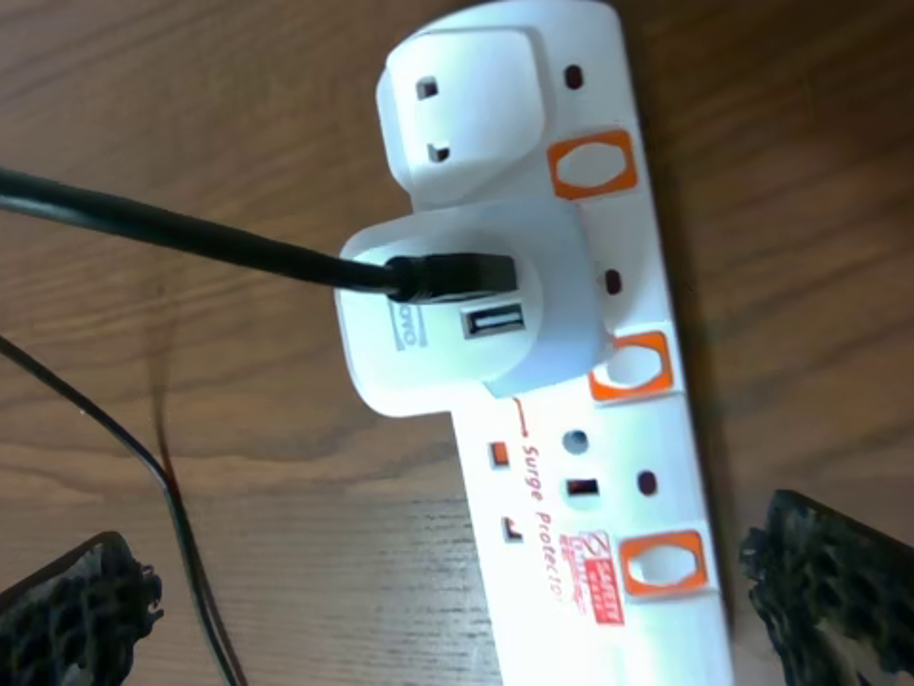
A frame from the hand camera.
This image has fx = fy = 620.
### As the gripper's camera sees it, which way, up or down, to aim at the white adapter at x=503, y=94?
up

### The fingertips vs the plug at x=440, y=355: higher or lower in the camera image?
lower

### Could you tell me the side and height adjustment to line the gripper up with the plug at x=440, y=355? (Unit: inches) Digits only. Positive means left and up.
(-0.1, 0.2)

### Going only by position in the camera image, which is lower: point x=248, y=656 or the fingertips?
point x=248, y=656

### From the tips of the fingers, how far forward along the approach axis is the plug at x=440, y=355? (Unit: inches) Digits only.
2.5

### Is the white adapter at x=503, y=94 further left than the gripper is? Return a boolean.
false

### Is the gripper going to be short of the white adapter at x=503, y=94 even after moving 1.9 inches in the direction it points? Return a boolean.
true

